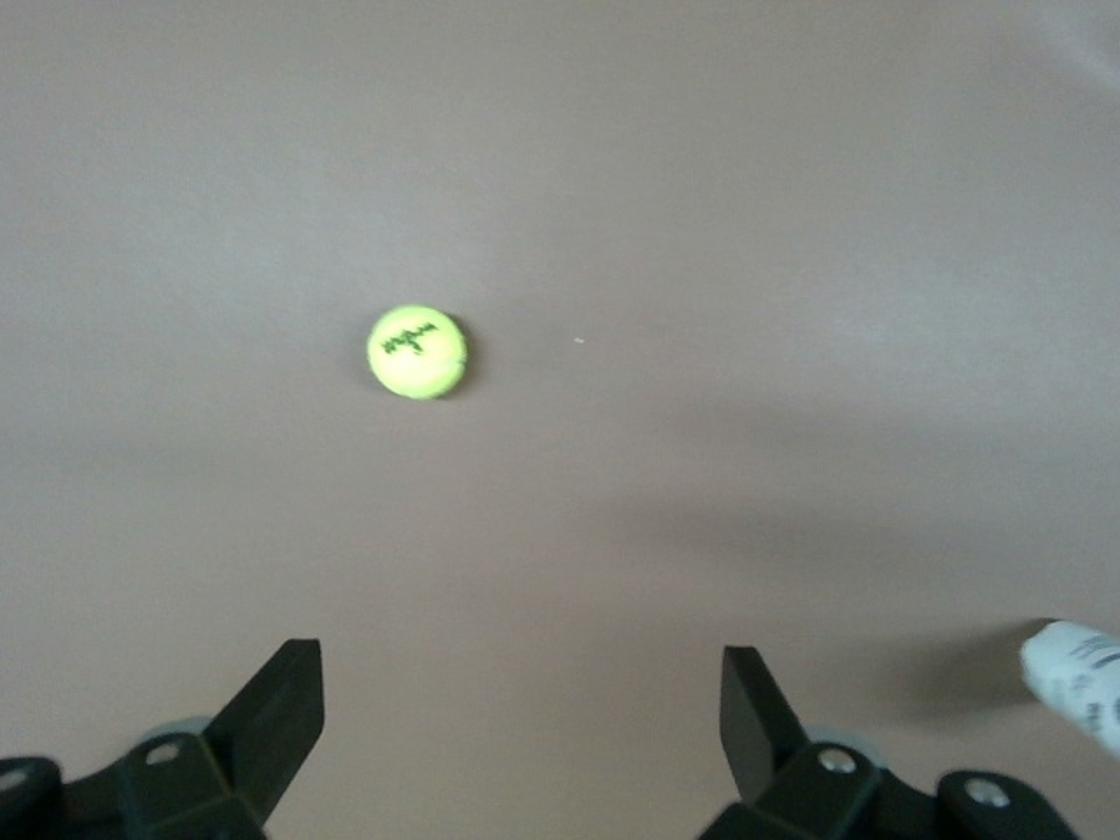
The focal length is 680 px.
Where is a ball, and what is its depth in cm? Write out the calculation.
Pixel: (417, 349)
Edges: (368, 351), (466, 351)
Size in the image = 466 - 368 = 98 px
Physical size: about 7.0 cm
Distance from the camera = focal length * physical size / size in the image = 680 * 7.0 / 98 = 48.6 cm
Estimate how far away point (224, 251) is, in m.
0.532
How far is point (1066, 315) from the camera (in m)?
0.537
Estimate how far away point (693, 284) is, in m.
0.535
